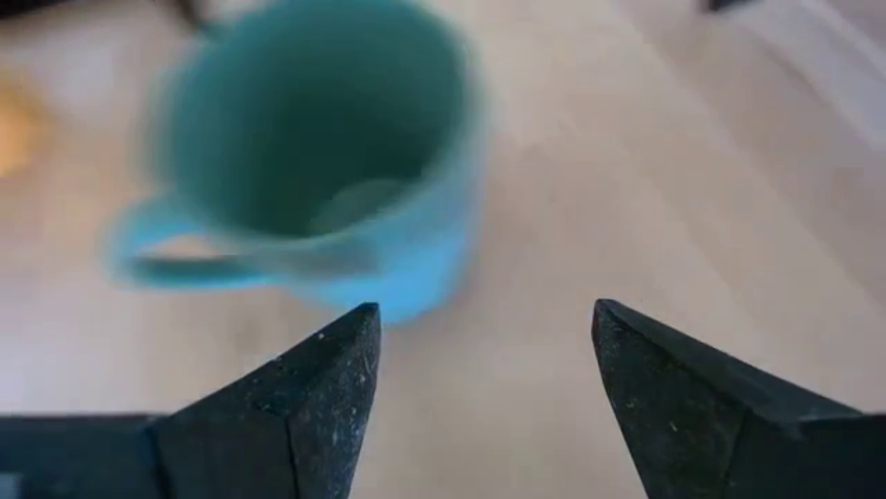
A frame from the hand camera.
Please say whether the light blue mug at <319, 144> lies to the right of the robot's hand. Return JSON.
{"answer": false}

In the approach direction, what's the distance between the fingertips and the light blue mug at <319, 144> in millimeters? A rough figure will do. Return JSON.
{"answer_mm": 89}

vertical offset, wrist-cam image, gripper line to the light blue mug at <319, 144>
Give it in millimeters. A rough figure will do. Return JSON. Positive means down.
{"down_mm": -31}

